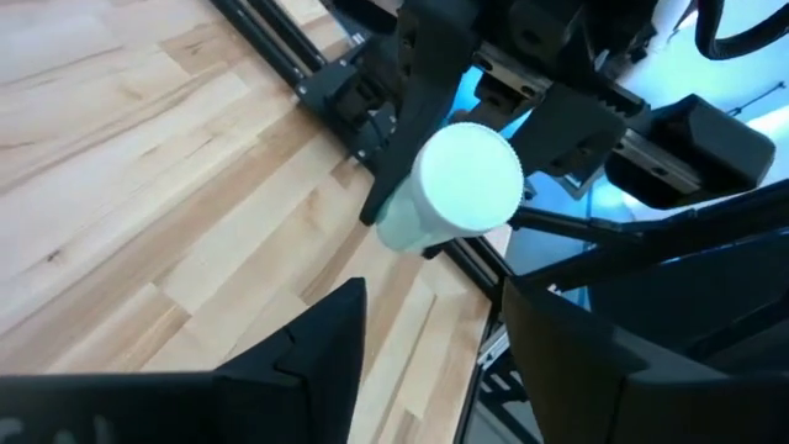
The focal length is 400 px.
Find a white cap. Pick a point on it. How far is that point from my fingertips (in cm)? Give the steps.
Where the fingertips would meet: pixel (435, 295), depth ≈ 11.0 cm
White cap: pixel (466, 173), depth ≈ 8.9 cm
Forward = object depth - fingertip depth = 8.9 - 11.0 = -2.1 cm
Right of the fingertips ≈ 0.5 cm
Down from the fingertips ≈ -3.1 cm
Distance = sqrt(forward^2 + right^2 + down^2) = sqrt((-2.1)^2 + 0.5^2 + (-3.1)^2) = 3.8 cm
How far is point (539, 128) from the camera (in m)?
0.139
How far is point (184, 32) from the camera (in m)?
0.440
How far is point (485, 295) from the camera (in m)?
0.624
